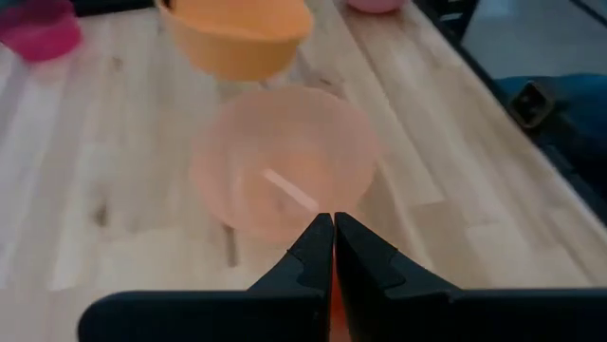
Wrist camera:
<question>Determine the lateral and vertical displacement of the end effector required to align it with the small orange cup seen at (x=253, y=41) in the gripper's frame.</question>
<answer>I'd say 2.3 in left and 2.9 in up.</answer>
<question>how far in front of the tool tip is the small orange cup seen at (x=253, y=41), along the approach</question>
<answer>8.1 in along the approach axis.</answer>
